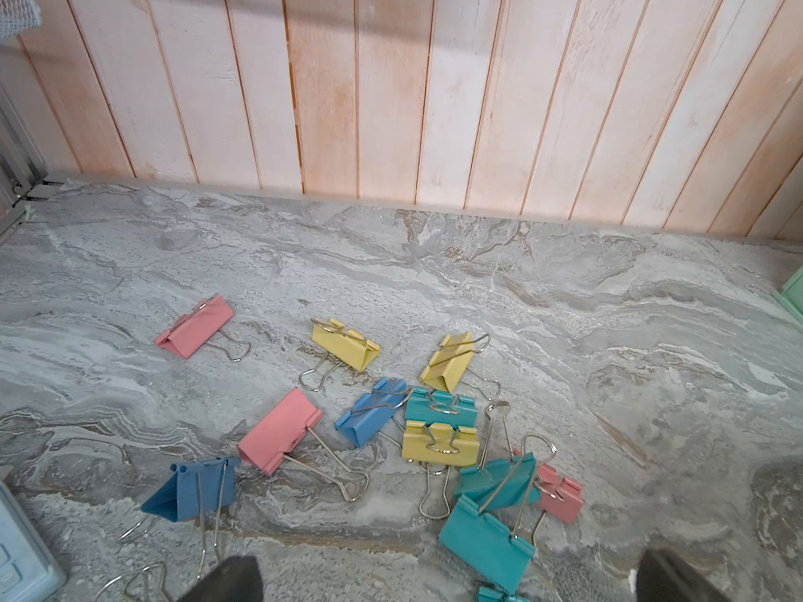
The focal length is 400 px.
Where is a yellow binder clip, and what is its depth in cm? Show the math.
Position in the image: (440, 376)
Edge pixels: (459, 384), (468, 332)
Apparent size = √((468 − 459)² + (384 − 332)²) = 53 px
Physical size ≈ 4.0 cm
Depth = focal length × physical size / apparent size = 400 × 4.0 / 53 = 30.2 cm
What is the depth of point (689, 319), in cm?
40.9
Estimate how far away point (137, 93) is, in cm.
40.4
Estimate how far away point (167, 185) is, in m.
0.43
